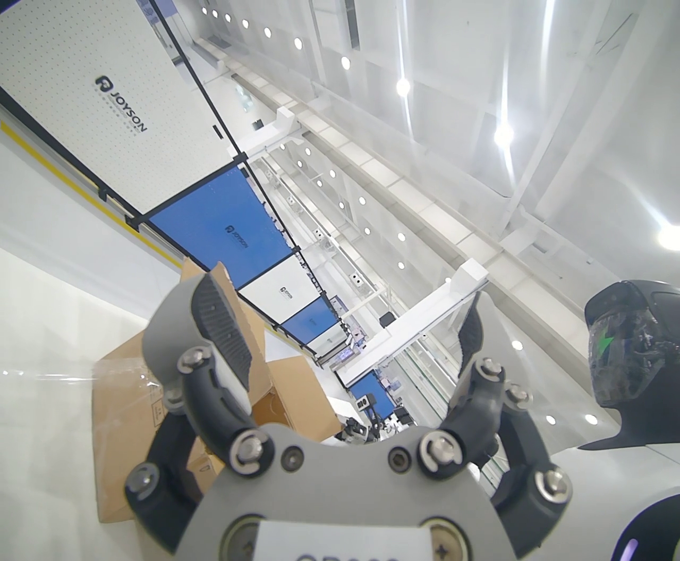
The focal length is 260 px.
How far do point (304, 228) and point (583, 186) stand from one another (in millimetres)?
6543

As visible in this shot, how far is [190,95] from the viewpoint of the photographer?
1767 millimetres

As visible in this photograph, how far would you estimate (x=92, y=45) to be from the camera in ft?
4.327

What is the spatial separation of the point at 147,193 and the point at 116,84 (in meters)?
0.789

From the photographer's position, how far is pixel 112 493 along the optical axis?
28.1 cm

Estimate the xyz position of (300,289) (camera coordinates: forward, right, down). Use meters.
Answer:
(4.183, -0.748, 0.146)

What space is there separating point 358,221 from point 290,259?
17.007 feet

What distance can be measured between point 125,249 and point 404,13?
5765 mm

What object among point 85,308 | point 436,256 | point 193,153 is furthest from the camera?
point 436,256

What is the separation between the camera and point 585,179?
3.779m

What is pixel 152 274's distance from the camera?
6.564 feet

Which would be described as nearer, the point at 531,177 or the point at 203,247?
the point at 203,247

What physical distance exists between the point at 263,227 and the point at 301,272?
44.30 inches

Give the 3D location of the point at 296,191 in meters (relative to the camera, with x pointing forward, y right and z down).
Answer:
(8.212, -1.640, -2.894)

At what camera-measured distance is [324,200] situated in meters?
8.437

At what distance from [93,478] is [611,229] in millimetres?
6037

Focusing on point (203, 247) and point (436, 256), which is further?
point (436, 256)

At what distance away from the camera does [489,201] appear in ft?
17.715

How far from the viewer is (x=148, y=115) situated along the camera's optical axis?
5.615 ft

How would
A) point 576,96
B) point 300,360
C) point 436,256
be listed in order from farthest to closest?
point 436,256, point 576,96, point 300,360

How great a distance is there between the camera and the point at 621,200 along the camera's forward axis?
354.3 centimetres

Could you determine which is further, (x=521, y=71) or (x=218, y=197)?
(x=521, y=71)

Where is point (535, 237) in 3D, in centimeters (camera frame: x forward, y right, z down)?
(510.9, 388.8, -87.7)
